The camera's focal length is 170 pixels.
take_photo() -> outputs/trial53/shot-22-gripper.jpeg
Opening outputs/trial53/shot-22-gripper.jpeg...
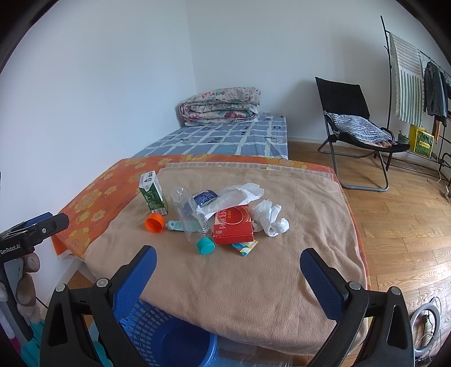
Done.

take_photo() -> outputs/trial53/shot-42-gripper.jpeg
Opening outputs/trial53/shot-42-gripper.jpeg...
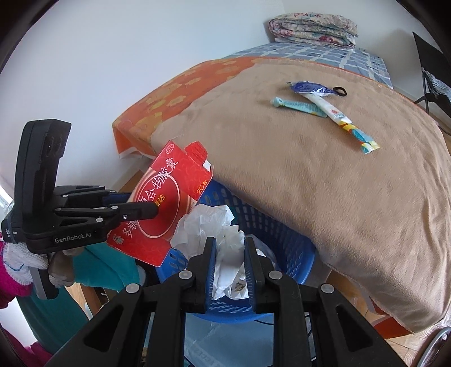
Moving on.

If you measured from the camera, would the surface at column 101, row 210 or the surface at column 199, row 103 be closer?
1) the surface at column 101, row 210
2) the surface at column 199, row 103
1
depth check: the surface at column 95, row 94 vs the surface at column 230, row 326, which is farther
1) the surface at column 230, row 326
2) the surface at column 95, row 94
2
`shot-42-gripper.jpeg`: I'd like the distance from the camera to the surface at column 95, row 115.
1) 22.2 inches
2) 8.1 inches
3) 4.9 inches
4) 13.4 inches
1
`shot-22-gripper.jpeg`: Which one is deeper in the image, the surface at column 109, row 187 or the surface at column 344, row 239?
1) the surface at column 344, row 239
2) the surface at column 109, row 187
2
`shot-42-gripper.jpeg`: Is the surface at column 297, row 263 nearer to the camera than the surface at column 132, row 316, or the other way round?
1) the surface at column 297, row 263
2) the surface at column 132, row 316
2
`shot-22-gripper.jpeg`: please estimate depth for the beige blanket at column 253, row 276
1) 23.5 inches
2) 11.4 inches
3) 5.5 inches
2
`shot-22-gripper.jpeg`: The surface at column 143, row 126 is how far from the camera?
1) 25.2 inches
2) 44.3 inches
2
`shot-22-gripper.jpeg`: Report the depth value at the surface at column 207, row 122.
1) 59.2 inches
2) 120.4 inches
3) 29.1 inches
1
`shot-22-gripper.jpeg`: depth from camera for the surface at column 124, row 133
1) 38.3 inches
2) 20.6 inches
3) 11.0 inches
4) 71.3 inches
1
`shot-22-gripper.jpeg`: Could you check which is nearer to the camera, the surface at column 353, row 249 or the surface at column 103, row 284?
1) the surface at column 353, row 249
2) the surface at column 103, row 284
2
